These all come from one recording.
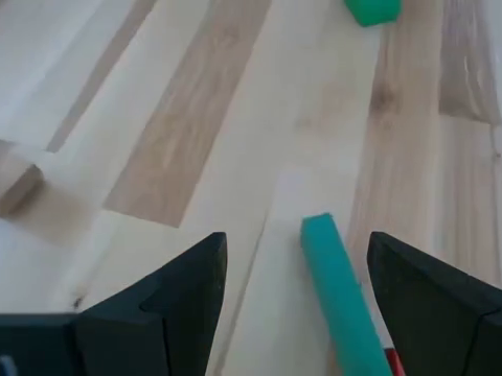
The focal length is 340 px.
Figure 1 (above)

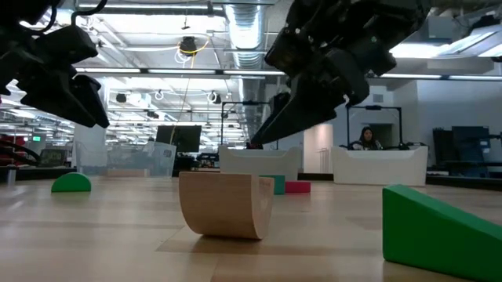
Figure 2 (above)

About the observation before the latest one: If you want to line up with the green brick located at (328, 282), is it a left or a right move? For the green brick located at (328, 282), it's right.
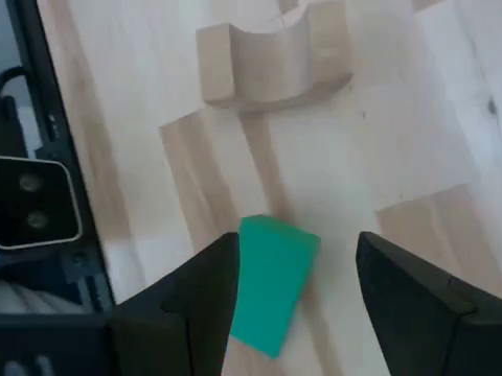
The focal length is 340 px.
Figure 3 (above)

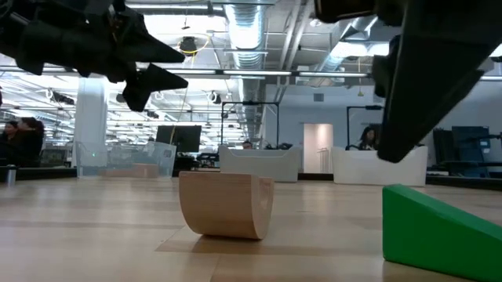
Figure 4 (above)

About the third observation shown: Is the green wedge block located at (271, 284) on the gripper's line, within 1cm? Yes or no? No
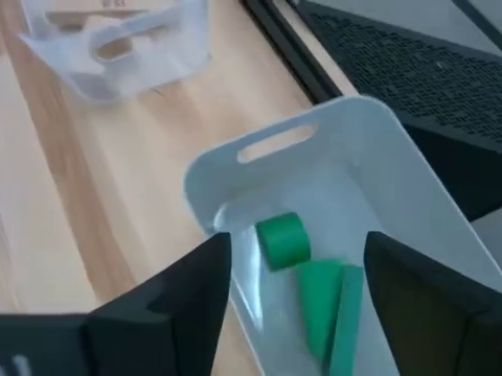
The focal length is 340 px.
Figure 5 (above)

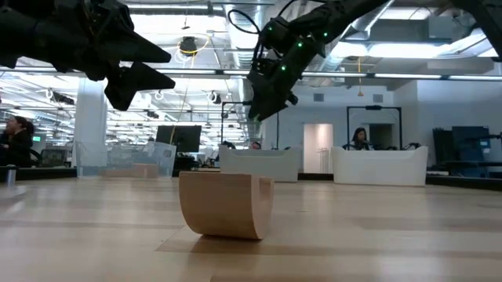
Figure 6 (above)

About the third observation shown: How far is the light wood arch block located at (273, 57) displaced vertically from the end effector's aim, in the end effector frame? The light wood arch block located at (273, 57) is 5.8cm up.
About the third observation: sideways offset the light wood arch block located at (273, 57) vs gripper Best guess: 0.8cm to the left.
